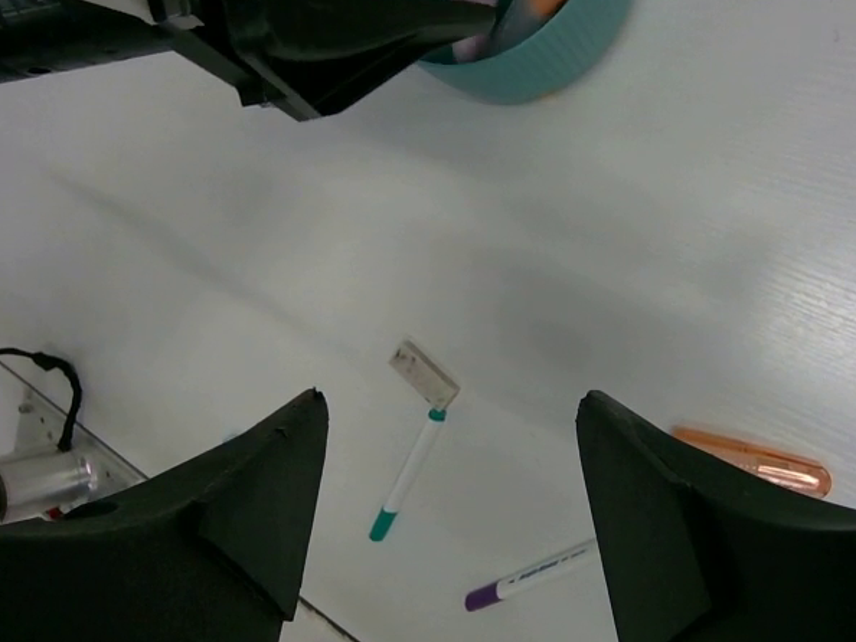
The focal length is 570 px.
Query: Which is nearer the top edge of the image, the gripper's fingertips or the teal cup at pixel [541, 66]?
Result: the teal cup at pixel [541, 66]
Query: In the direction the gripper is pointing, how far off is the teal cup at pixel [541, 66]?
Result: 8.7 in
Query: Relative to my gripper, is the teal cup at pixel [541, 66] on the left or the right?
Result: right
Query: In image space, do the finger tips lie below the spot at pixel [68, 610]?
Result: no
